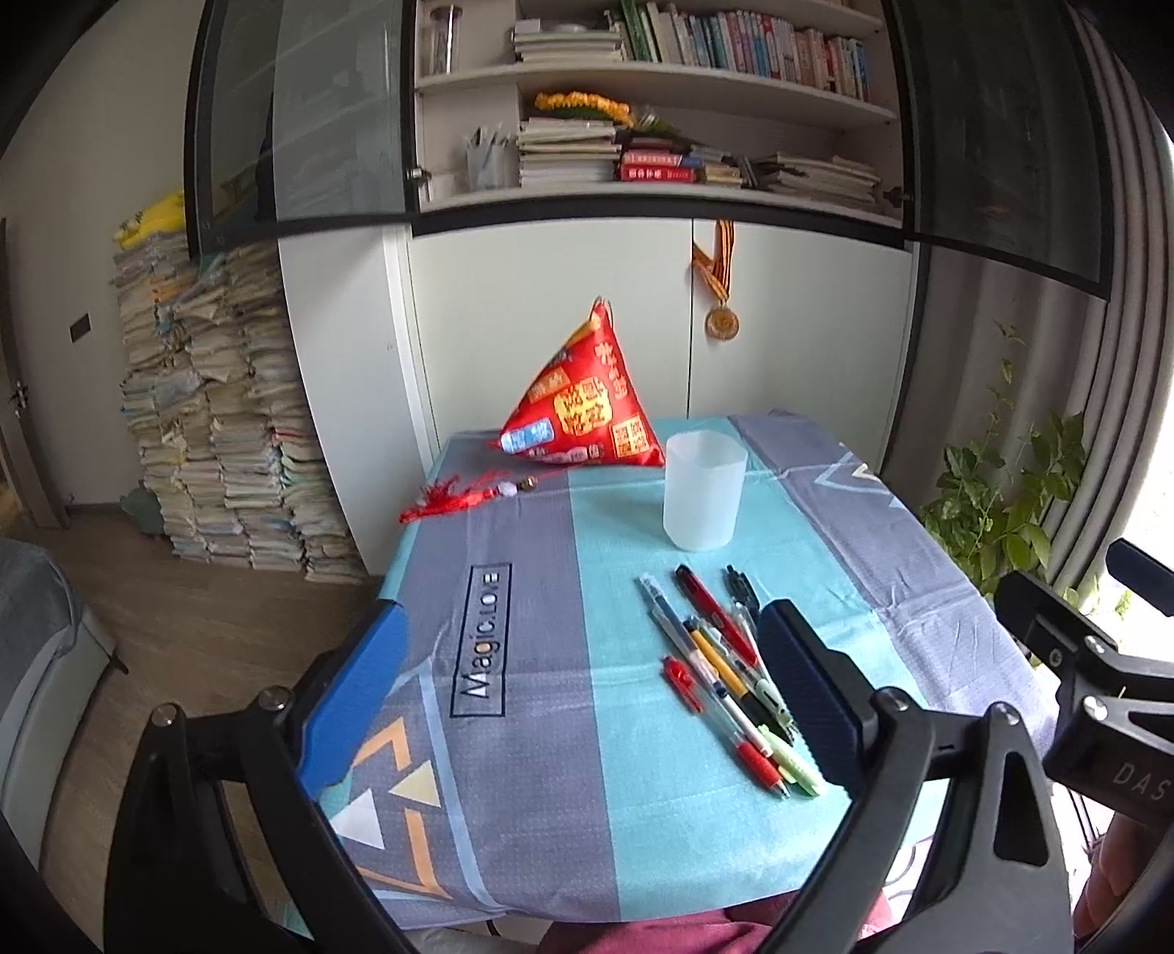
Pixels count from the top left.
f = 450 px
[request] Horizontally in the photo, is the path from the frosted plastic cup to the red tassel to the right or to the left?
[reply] left
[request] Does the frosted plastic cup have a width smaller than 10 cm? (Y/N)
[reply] Y.
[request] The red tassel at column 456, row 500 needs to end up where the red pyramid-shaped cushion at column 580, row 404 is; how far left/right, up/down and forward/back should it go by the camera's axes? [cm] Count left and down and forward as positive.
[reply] -14.1, -10.6, +0.4
